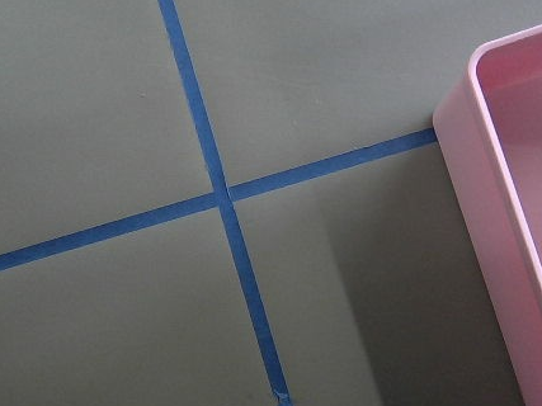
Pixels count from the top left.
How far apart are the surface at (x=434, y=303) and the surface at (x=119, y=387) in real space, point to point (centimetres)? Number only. 21.2
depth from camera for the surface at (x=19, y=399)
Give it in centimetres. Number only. 38.2
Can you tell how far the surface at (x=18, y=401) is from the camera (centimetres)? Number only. 38.2
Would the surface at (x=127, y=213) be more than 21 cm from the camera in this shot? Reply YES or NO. YES
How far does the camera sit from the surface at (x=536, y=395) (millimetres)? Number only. 350
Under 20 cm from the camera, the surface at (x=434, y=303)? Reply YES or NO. NO
